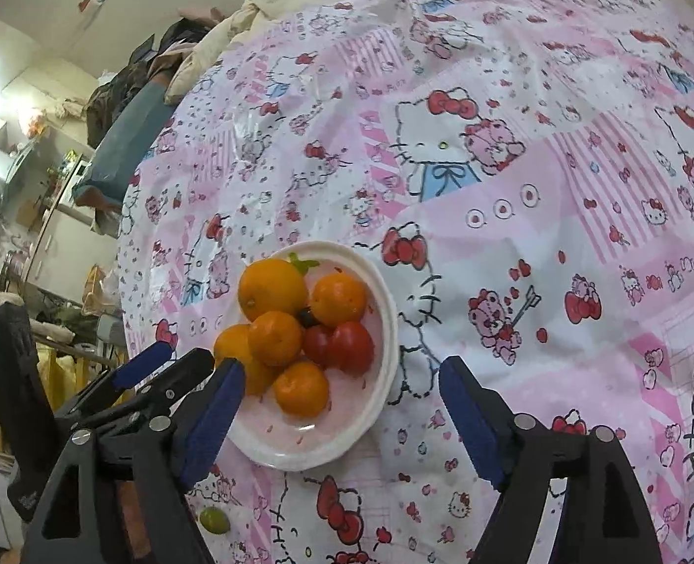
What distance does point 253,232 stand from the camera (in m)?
0.33

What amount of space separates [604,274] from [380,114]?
0.27 m

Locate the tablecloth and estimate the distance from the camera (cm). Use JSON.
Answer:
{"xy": [527, 249], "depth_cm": 17.5}

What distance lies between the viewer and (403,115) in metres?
0.28

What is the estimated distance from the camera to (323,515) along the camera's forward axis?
0.615 ft

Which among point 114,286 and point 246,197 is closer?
point 246,197

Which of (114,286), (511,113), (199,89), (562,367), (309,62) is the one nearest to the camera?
(562,367)

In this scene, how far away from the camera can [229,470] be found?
252mm

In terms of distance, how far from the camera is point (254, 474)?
0.785 ft

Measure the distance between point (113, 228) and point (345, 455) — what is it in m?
0.91

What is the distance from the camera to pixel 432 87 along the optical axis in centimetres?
26.6

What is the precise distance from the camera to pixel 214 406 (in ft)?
0.27

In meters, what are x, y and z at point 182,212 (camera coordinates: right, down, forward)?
(-0.270, -0.115, 0.442)

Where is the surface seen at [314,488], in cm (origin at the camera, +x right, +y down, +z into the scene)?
(-2.6, 16.7, 20.5)

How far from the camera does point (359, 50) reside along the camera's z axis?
1.099 ft

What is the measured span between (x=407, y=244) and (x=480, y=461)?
0.18m

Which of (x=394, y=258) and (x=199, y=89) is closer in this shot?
(x=394, y=258)

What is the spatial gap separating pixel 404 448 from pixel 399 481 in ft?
0.09
